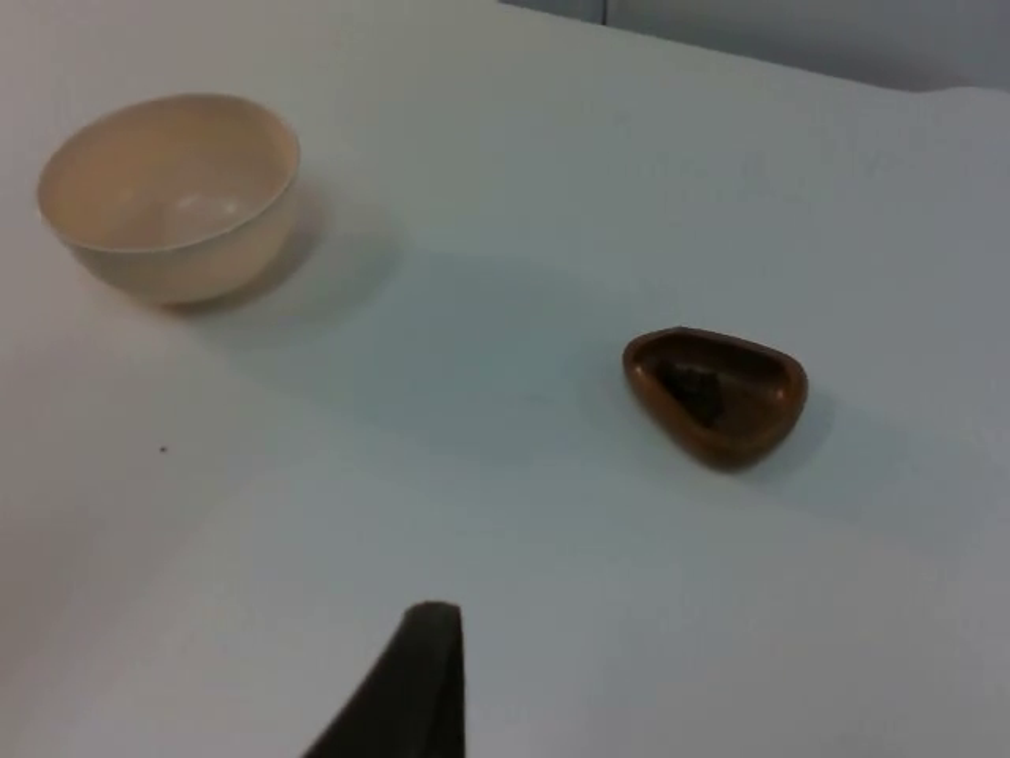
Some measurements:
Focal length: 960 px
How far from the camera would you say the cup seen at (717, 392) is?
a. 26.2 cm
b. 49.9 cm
b
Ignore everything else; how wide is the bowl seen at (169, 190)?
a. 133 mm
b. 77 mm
a
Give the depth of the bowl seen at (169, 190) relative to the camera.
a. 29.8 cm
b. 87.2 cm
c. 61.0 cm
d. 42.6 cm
c
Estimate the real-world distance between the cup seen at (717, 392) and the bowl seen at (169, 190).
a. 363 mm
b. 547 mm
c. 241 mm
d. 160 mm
a
